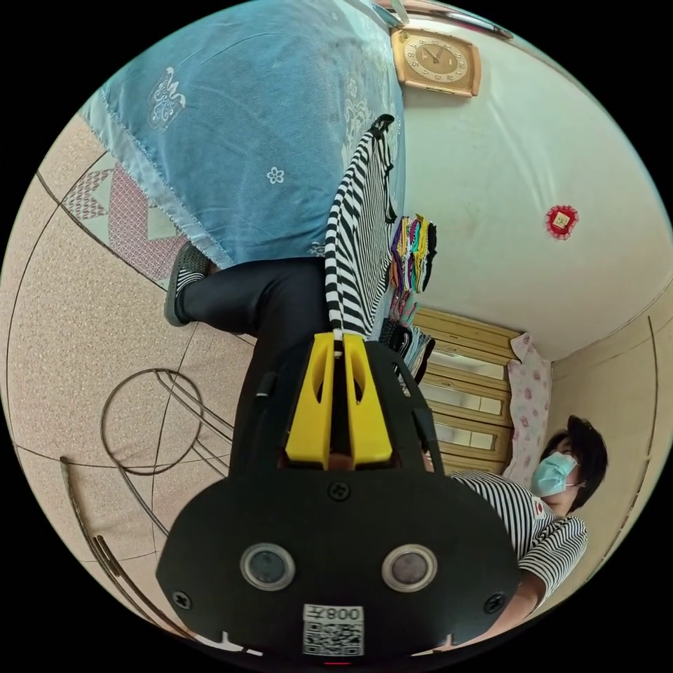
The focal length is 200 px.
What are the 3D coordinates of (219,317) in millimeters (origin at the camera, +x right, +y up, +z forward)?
(-281, 58, 414)

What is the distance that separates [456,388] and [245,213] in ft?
8.341

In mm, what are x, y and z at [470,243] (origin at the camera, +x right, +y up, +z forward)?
(1140, 844, 1344)

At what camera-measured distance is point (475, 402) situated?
78.61 inches

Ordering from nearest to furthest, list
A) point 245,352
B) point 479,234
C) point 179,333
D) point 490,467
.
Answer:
point 179,333, point 245,352, point 479,234, point 490,467

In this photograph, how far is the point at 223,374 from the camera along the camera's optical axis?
902 mm

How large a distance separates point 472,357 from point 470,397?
498 millimetres

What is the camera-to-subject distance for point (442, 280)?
1921 mm

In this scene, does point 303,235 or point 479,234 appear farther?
point 479,234

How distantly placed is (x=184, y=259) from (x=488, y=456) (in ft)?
10.236

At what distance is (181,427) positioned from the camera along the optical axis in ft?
2.357

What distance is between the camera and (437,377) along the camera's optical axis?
2.194 m

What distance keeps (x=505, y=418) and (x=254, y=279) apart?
9.460ft

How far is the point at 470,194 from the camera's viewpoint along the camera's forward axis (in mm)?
953

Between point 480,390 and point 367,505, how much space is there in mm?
2691

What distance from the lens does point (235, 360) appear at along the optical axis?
94.7 centimetres

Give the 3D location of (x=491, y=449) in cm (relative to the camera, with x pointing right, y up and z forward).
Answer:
(185.7, -131.3, 173.9)

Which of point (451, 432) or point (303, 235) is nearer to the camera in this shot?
point (303, 235)

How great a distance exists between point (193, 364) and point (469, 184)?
1.931 metres

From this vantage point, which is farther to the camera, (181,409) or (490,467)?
(490,467)

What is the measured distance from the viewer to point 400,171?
32.76 inches

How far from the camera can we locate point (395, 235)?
1166 mm

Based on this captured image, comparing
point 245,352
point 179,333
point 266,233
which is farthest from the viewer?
point 245,352
